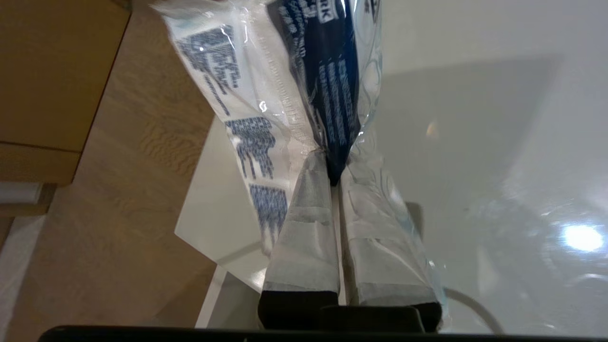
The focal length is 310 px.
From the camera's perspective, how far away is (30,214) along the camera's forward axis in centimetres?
146.3

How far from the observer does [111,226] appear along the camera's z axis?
1.304 meters

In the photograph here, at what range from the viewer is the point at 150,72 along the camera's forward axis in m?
1.278

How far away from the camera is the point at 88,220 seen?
4.498ft

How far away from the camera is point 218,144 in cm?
28.8

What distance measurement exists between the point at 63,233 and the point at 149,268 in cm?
57.4

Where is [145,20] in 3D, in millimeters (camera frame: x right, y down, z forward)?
(-682, -667, 1320)

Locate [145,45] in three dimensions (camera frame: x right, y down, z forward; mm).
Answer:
(-677, -553, 1307)

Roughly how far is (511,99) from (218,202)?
0.785 ft

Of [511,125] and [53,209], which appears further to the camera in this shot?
[53,209]

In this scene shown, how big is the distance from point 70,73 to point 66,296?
974mm

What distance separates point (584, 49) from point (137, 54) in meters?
1.509

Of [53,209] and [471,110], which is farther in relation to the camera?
[53,209]

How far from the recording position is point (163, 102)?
1.228 metres

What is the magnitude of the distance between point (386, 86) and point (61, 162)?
63.10 inches

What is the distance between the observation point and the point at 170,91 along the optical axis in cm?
121.3

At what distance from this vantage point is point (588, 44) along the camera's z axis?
18.0 cm

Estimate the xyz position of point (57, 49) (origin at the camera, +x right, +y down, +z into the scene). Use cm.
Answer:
(-93.2, -47.8, 115.9)

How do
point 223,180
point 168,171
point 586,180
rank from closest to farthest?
point 586,180, point 223,180, point 168,171

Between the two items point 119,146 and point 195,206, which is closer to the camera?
point 195,206

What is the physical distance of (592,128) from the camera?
17.7 centimetres

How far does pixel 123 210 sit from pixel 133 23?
816mm

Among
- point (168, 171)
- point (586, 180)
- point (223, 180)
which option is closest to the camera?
point (586, 180)
